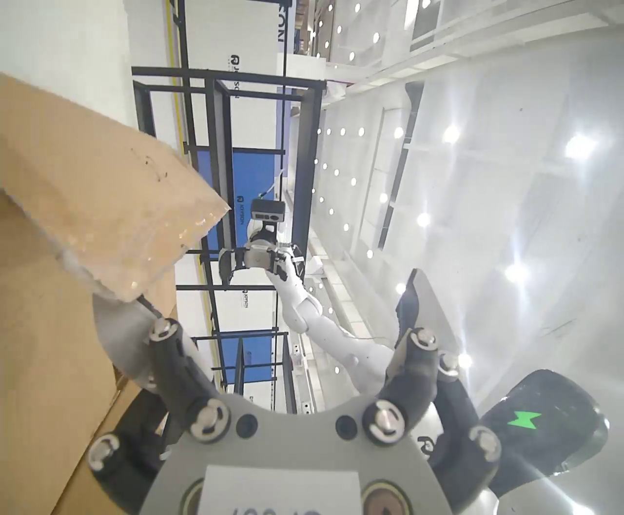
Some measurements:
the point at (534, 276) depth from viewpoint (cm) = 360.6
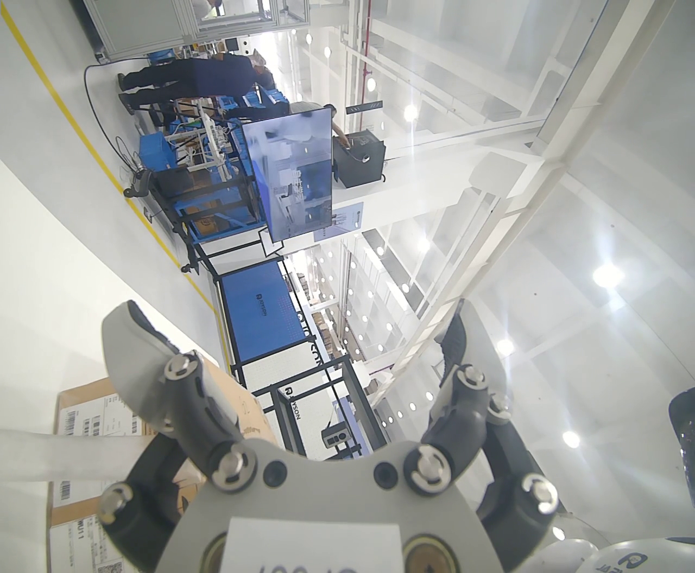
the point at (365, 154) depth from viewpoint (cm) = 343.0
